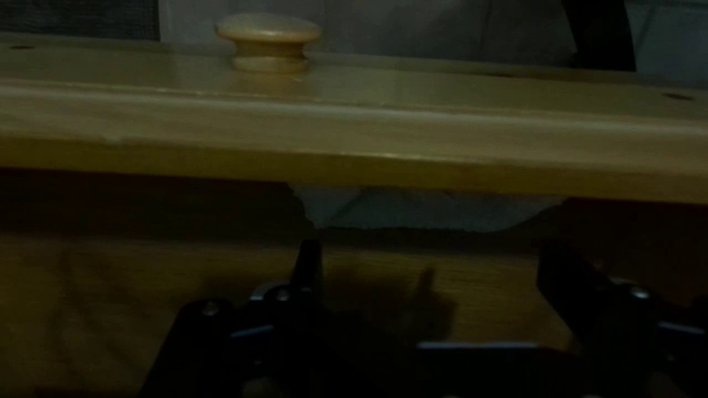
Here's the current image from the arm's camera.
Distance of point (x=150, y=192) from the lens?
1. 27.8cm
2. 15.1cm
1
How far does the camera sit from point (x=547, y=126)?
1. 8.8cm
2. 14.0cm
2
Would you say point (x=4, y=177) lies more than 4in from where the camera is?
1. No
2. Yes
2
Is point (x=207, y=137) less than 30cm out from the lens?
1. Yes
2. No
1
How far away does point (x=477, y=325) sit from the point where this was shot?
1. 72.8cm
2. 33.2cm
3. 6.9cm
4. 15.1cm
2
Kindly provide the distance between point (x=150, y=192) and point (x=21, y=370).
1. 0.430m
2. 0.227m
2
